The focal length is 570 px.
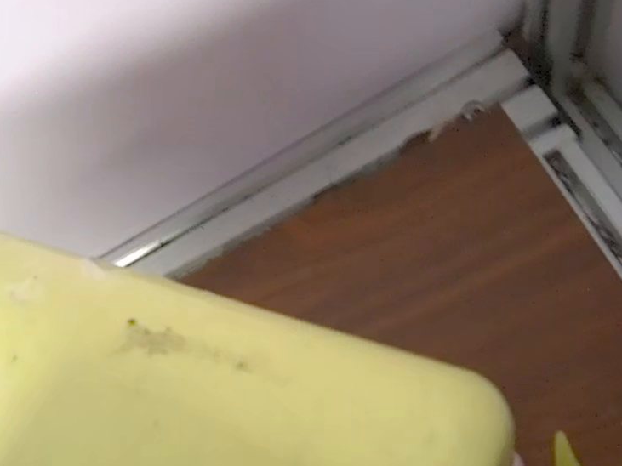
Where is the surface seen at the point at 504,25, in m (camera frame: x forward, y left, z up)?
(0.360, -0.100, 0.106)

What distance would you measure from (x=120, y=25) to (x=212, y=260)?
0.17m

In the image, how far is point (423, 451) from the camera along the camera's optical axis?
0.281ft

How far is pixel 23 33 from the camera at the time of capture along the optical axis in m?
0.22

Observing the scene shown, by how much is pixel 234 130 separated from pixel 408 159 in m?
0.11

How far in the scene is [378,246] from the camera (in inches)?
13.93

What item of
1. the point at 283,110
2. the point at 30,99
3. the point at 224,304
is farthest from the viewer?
the point at 283,110

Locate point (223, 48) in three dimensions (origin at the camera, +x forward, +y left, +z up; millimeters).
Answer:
(278, 44, 82)

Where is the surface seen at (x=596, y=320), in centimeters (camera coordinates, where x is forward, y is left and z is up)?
(31.4, -13.1, -4.1)

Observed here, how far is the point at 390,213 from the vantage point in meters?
0.36

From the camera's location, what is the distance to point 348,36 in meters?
0.31

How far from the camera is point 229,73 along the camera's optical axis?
293 millimetres

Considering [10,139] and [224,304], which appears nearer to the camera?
[224,304]

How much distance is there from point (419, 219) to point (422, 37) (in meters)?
0.09

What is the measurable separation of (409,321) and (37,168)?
0.22 metres

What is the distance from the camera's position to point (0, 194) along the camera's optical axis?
11.13 inches

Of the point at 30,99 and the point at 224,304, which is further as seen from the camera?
the point at 30,99

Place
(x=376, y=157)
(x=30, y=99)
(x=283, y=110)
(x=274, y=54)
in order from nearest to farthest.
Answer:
(x=30, y=99)
(x=274, y=54)
(x=283, y=110)
(x=376, y=157)

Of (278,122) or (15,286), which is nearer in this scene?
(15,286)

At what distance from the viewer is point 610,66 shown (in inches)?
13.78

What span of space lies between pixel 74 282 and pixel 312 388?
51 millimetres

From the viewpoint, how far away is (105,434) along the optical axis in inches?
3.66

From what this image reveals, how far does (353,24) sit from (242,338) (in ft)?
0.79
